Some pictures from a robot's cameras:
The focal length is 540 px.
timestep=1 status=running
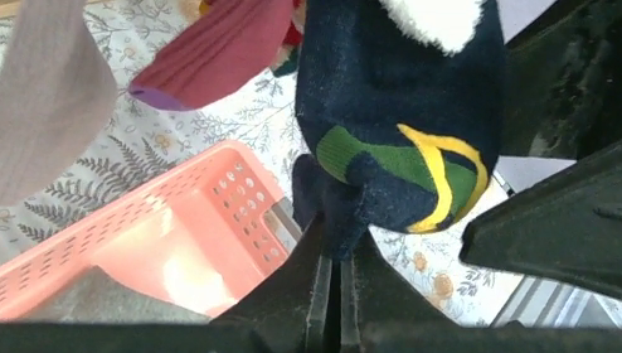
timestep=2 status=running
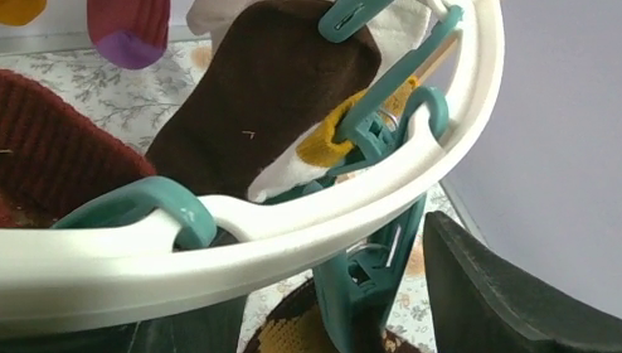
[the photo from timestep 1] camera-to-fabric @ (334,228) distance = 11 centimeters
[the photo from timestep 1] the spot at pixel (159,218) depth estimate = 47 centimeters
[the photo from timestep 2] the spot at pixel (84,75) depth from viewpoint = 59 centimeters
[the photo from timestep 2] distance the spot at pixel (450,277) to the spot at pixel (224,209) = 5 centimeters
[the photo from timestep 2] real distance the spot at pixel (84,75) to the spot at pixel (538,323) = 60 centimeters
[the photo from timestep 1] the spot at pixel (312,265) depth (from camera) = 10 centimeters
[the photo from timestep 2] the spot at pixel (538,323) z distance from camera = 7 centimeters
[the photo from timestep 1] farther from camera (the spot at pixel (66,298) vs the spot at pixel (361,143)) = the spot at pixel (66,298)
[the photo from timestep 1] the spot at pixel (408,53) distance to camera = 14 centimeters
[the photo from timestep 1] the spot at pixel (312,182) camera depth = 13 centimeters
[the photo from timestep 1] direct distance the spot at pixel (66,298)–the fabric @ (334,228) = 35 centimeters
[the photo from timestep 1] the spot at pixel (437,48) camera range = 14 centimeters
